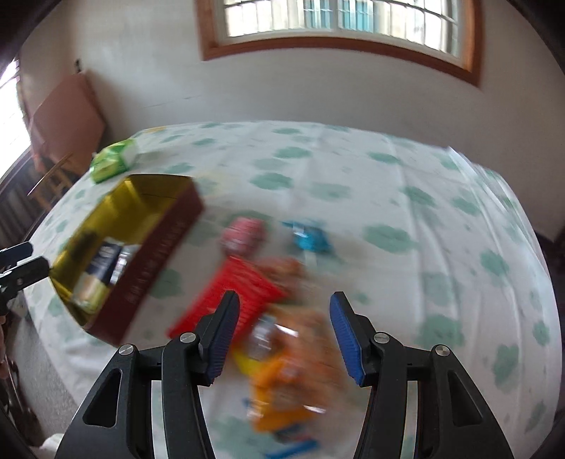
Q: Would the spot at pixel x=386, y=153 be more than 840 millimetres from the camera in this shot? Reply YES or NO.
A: NO
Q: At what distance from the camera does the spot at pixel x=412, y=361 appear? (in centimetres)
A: ~6.1 centimetres
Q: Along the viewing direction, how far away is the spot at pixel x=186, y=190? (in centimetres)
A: ~25.5 centimetres
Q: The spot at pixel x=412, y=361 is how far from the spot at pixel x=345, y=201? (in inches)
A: ~10.2 inches
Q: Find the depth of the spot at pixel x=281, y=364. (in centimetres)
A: ~14.0 centimetres
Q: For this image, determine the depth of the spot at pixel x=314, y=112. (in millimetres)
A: ~1032 millimetres
